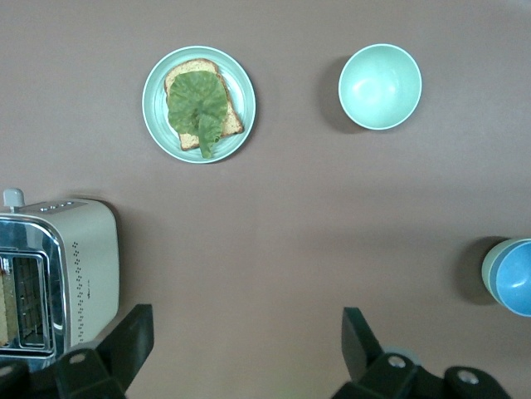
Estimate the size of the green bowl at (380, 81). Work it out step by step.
Actual size ≈ 13.5 cm
Opposite edges: (379, 44), (379, 129)
Size in pixels = 129 - 44 = 85 px
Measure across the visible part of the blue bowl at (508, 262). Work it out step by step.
Actual size ≈ 11.6 cm
Opposite edges: (506, 241), (506, 307)
Size in pixels = 307 - 241 = 66 px
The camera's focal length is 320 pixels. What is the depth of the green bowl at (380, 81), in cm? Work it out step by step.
Depth = focal length × actual size / size in pixels = 320 × 13.5 / 85 = 50.8 cm
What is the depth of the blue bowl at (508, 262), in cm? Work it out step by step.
Depth = focal length × actual size / size in pixels = 320 × 11.6 / 66 = 56.2 cm
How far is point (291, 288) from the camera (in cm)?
63.5
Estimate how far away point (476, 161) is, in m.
0.589
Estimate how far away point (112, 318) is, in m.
0.612
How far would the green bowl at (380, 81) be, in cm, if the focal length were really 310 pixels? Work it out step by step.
Depth = focal length × actual size / size in pixels = 310 × 13.5 / 85 = 49.2 cm
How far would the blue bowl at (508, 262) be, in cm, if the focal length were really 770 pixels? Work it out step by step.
Depth = focal length × actual size / size in pixels = 770 × 11.6 / 66 = 135.3 cm
